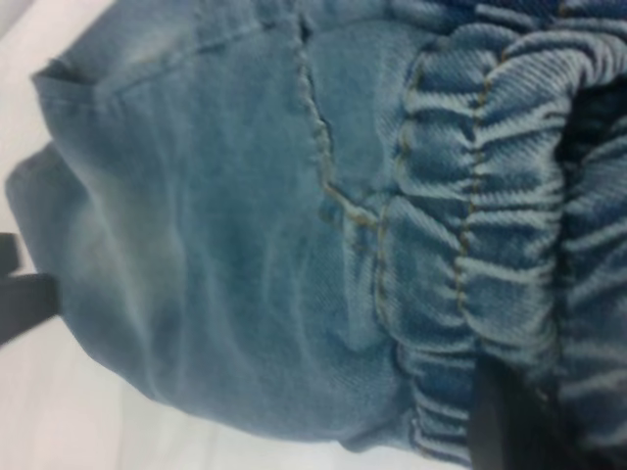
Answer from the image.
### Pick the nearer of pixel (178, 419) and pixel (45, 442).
Pixel (178, 419).

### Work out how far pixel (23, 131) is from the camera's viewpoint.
24.1 inches.

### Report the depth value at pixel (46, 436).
22.6 inches.

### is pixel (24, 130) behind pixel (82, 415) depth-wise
Yes.

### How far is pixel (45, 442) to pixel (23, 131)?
12.2 inches.

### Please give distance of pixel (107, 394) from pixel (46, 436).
7.1 inches.

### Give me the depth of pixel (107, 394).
17.4 inches.

